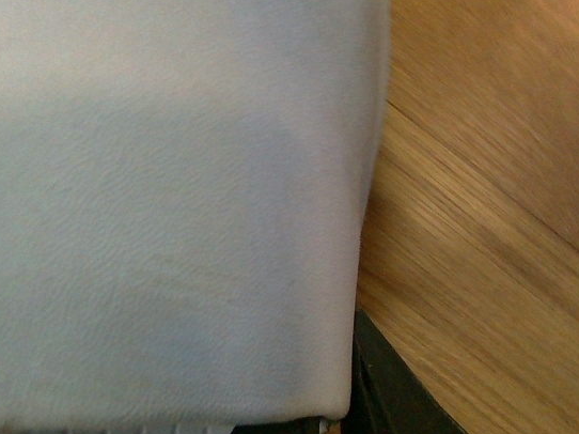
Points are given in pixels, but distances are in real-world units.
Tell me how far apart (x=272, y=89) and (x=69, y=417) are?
55 mm

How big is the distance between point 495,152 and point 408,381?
0.101 m

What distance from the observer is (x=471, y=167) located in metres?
0.143

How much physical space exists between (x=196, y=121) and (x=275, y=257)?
2.3 cm

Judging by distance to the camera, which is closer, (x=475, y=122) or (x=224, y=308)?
(x=224, y=308)

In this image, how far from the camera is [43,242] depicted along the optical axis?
0.190ft

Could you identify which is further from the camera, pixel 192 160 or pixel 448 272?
pixel 448 272

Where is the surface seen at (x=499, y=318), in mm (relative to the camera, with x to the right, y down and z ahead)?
(69, 33, 140)

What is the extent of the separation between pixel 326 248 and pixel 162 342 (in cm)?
2.9

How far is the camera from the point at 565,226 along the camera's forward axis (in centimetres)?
14.1

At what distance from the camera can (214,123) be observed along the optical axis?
6.2 cm

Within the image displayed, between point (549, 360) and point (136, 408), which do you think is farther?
point (549, 360)

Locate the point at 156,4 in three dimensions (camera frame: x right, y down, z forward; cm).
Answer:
(-2.0, -3.2, 6.5)

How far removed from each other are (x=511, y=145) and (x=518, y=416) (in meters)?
0.090

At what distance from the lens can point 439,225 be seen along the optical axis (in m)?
0.143

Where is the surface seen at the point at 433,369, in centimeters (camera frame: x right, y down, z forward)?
(4.8, 5.1, 14.2)

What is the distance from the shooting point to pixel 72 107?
0.060 meters

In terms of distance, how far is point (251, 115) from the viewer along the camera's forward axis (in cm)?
6.4

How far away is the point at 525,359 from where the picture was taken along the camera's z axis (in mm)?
140

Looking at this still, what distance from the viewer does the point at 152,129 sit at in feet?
0.198
